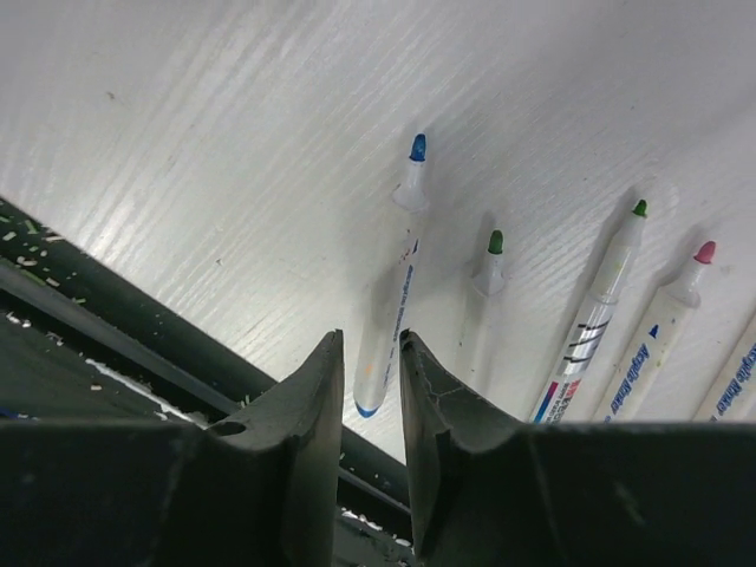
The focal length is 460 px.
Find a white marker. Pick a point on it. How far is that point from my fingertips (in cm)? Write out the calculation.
Where the fingertips would meet: at (372, 337), depth ≈ 14.9 cm
White marker: at (599, 304), depth ≈ 14.7 cm
Ahead = object depth - fingertip depth = 14.7 - 14.9 = -0.2 cm
Right of the fingertips ≈ 7.3 cm
Down from the fingertips ≈ -1.1 cm
Total distance = sqrt(ahead^2 + right^2 + down^2) = sqrt((-0.2)^2 + 7.3^2 + (-1.1)^2) = 7.4 cm
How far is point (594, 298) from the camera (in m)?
0.149
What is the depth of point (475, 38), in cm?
11.5
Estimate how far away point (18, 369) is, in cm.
19.6
